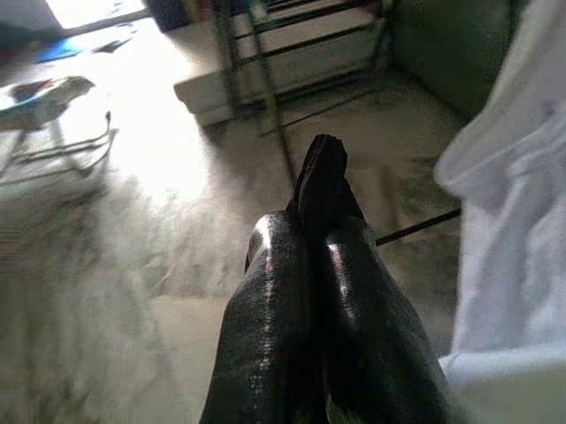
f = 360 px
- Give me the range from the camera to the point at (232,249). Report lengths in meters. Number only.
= 0.929
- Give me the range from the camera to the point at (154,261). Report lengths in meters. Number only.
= 0.935
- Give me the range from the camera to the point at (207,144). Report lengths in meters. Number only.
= 1.246
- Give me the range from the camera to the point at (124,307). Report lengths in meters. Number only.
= 0.863
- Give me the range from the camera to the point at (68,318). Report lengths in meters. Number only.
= 0.867
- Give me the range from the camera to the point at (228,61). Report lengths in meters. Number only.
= 1.080
